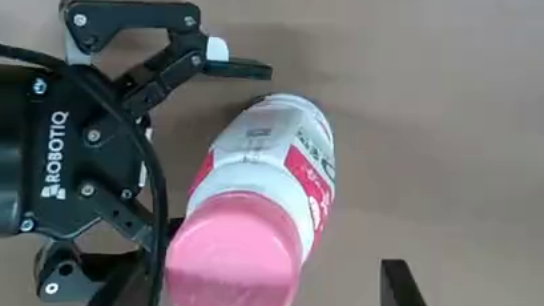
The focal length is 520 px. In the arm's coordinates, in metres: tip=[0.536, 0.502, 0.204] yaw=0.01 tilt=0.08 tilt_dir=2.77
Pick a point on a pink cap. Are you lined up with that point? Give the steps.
Pink cap: pixel (232, 270)
Going straight down, the gripper lands at: (266, 273)
Offset right in the picture ≈ -0.008 m
Offset up in the picture ≈ 0.005 m
Picture right, in the arm's axes = (cos(yaw), sin(yaw)) = (cos(0.01), sin(0.01)) = (1.000, 0.010)
Picture up, in the arm's axes = (-sin(yaw), cos(yaw)) = (-0.010, 1.000)
Move = offset right × picture right + offset up × picture up = -0.008 × (1.000, 0.010) + 0.005 × (-0.010, 1.000) = (-0.008, 0.005) m
Target = tip + move = (0.536, 0.502) + (-0.008, 0.005) = (0.528, 0.507) m
Distance to move = √((-0.008)² + 0.005²) = 0.009 m
Lined up (within 0.02 m)? 0.009 < 0.02, so yes
